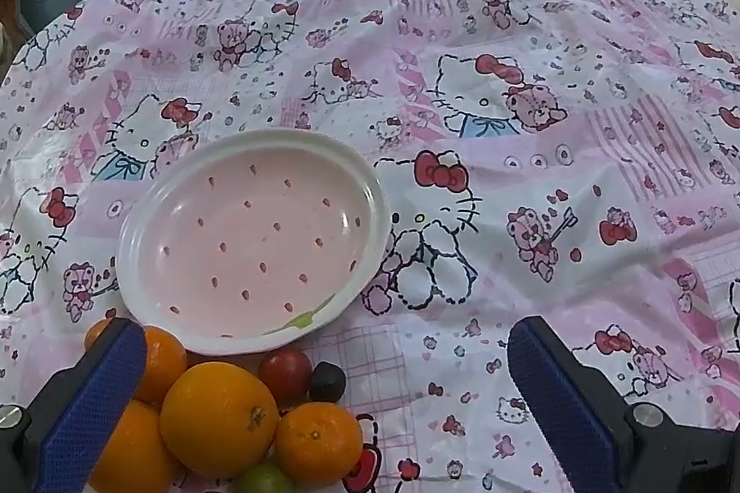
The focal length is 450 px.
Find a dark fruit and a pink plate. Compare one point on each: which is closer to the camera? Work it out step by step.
Dark fruit: at (326, 387), depth: about 22.9 cm
Pink plate: at (261, 235), depth: about 33.4 cm
Comparison: 22.9 < 33.4
Closer to the camera: dark fruit
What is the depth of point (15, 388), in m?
0.237
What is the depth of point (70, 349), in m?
0.266
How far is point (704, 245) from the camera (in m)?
0.231
